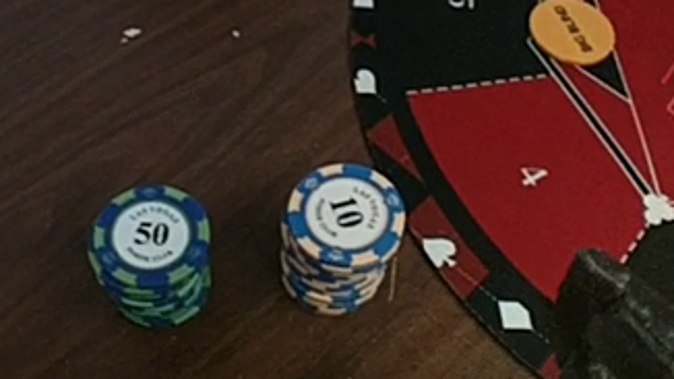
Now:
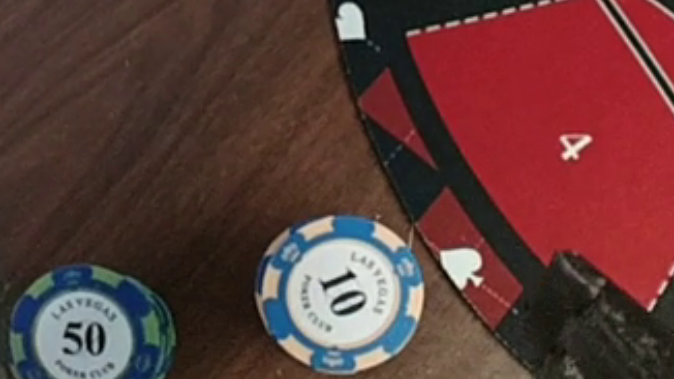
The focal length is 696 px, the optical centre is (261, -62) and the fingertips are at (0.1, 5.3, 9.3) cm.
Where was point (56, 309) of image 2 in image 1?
[133, 213]
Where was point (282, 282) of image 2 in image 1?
[303, 201]
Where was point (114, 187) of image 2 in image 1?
[176, 176]
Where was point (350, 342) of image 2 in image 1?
[349, 245]
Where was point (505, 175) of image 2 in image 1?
[477, 191]
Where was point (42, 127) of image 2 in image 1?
[122, 133]
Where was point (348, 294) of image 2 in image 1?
[350, 213]
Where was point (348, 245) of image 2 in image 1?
[352, 182]
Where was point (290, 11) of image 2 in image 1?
[320, 73]
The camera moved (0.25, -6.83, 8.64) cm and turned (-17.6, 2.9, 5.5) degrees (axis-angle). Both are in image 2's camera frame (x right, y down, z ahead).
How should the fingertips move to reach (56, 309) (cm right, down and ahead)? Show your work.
In image 1: (133, 213)
Lens distortion: too large to triangulate
Estimated depth: about 15.7 cm
Right of the camera: about -5.3 cm
Down from the camera: about 9.6 cm
From the fingertips = (right, down, depth) - fingertips = (-5.3, 9.6, 15.7) - (0.1, 5.3, 9.3) = (-5.4, 4.3, 6.4) cm
If I closed now, would that point be between the fingertips? no
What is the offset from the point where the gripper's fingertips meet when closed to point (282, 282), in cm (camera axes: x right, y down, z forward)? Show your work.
In image 1: (303, 201)
Lens distortion: large, but it mostly cancels out here
With the camera's turn undone = (303, 201) rotated by (17.6, -2.9, -5.5) degrees = (279, -28)
Shift in y = -28 - 282 = -310 px
Pixels from centre = -28 - (-62) = 34 px
Depth = (focal length * move down - pixels from centre * move ahead) / shift = (696 * (-6.83) - 34 * 8.64) / (-310) = (-4753.68 - 293.76) / (-310) = -5047.44 / (-310) = 16.3 cm
Right of the camera: about 0.5 cm
Down from the camera: about 8.8 cm
From the fingertips = (right, down, depth) - fingertips = (0.5, 8.8, 16.3) - (0.1, 5.3, 9.3) = (0.4, 3.5, 7.0) cm
If I closed now, would that point be between the fingertips? no
